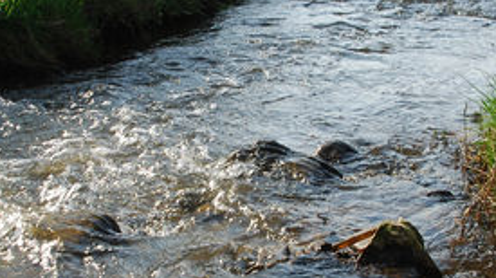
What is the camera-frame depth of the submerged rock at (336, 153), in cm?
520.3
